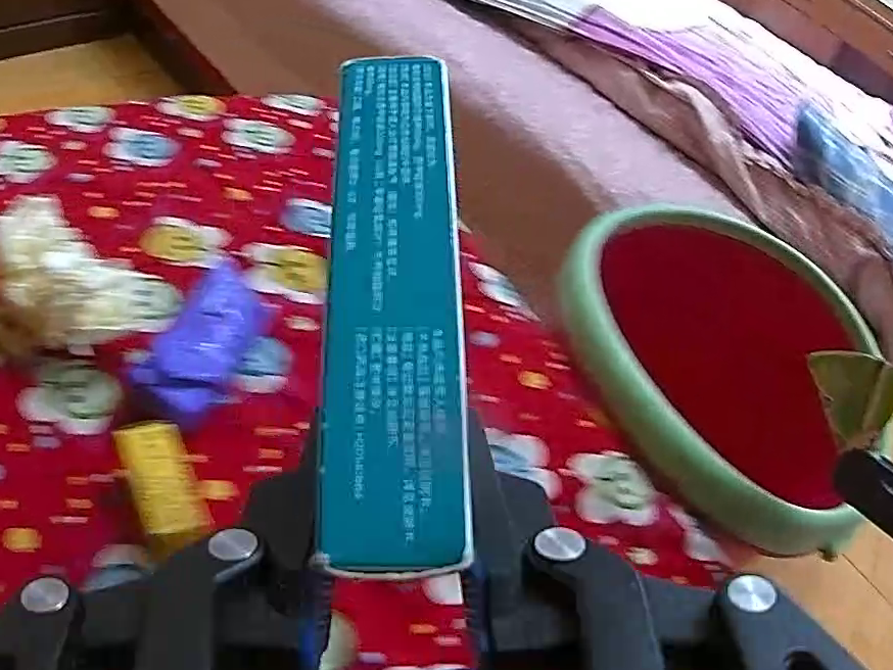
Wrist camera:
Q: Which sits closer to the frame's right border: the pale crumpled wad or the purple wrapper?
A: The purple wrapper
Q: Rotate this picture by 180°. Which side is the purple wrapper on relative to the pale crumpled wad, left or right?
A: Left
